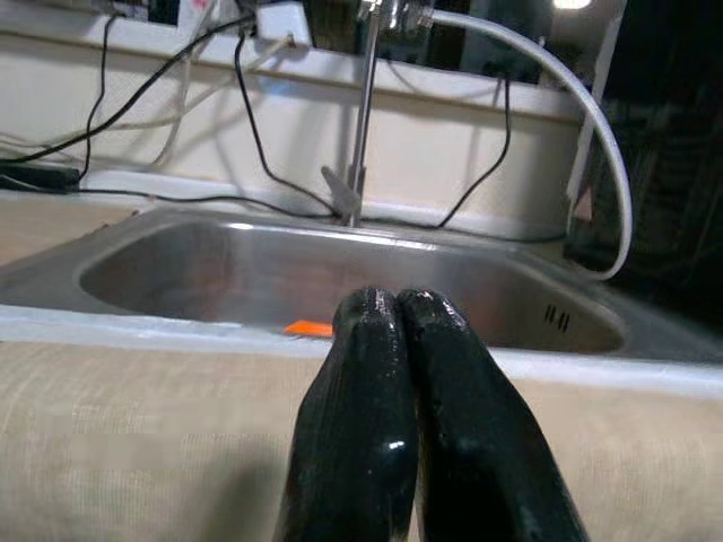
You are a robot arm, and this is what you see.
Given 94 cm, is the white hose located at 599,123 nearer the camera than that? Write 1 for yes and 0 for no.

1

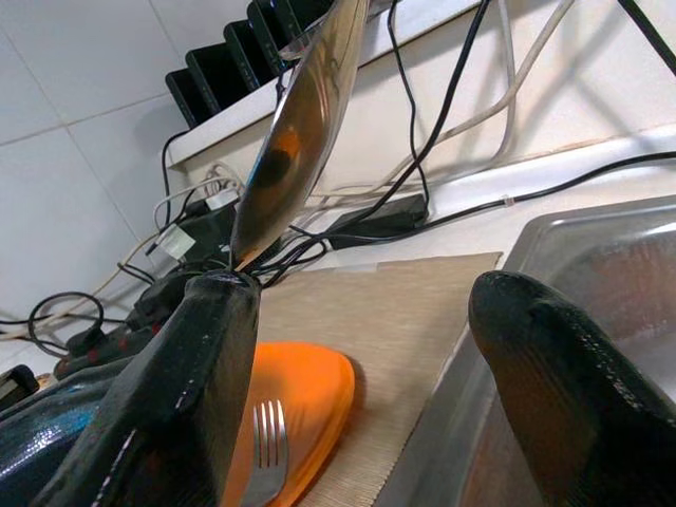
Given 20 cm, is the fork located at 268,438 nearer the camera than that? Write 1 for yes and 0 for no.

0

